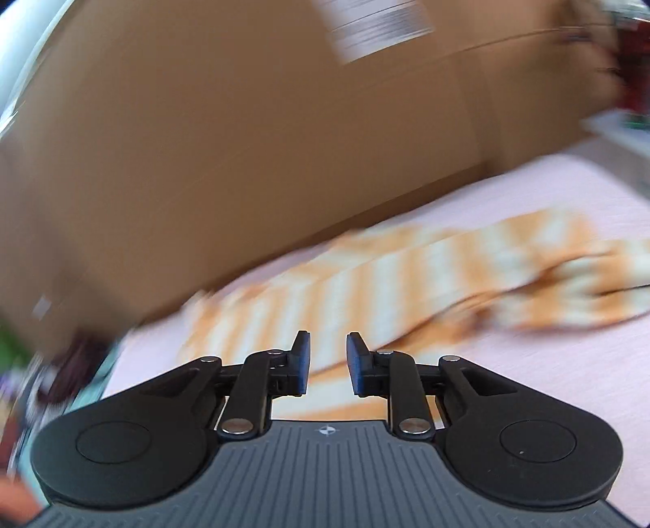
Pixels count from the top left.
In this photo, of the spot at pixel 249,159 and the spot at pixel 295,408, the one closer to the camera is the spot at pixel 295,408.
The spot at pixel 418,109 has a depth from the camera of 27 centimetres.
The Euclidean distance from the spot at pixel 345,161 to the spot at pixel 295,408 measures 25 centimetres.
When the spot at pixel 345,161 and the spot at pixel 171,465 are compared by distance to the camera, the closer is the spot at pixel 171,465.
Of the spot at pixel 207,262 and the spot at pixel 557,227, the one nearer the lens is the spot at pixel 557,227.
